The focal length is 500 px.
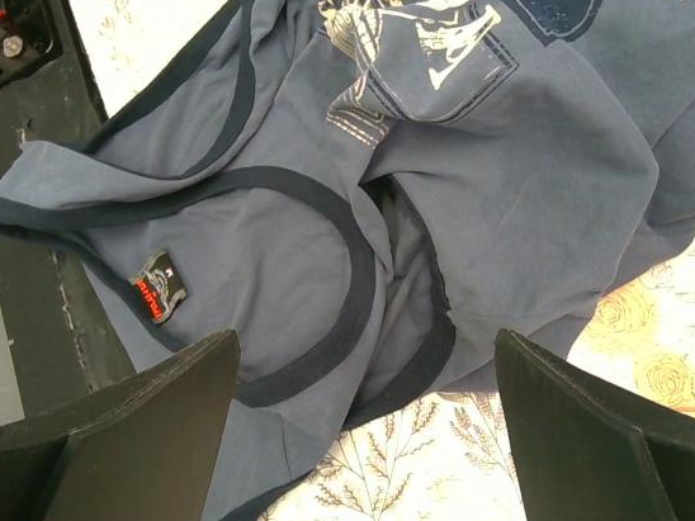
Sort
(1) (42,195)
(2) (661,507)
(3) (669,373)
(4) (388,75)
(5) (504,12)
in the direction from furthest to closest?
(1) (42,195) → (3) (669,373) → (4) (388,75) → (5) (504,12) → (2) (661,507)

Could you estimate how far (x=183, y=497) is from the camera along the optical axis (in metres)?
0.11

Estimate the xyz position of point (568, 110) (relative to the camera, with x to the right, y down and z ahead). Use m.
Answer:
(0.086, -0.058, 0.191)

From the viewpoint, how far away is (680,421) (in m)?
0.08

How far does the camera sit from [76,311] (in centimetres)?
35.8

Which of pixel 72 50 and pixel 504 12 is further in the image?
pixel 72 50

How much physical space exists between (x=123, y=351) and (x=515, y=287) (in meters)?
0.26

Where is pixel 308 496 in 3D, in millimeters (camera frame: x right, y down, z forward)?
(-22, 135, 281)

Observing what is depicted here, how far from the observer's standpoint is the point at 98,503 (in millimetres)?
74

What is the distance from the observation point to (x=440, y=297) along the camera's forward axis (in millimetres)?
244

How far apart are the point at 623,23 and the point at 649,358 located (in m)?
0.16

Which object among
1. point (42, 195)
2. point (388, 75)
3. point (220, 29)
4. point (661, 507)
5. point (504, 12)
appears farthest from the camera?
point (220, 29)

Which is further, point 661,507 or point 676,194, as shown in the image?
point 676,194

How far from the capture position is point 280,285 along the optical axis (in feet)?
1.02

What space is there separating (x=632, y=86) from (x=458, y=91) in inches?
2.77

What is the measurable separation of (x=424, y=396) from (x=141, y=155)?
0.26 meters

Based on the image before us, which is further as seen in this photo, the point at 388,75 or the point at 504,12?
the point at 388,75

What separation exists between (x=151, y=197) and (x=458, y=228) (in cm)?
19.8

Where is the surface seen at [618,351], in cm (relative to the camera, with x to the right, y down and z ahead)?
(14.1, 4.7, 25.0)

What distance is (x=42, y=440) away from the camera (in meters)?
0.07

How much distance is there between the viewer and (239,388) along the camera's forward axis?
0.27 meters

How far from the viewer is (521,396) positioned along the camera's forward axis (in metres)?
0.12

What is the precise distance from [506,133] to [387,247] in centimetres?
8.8
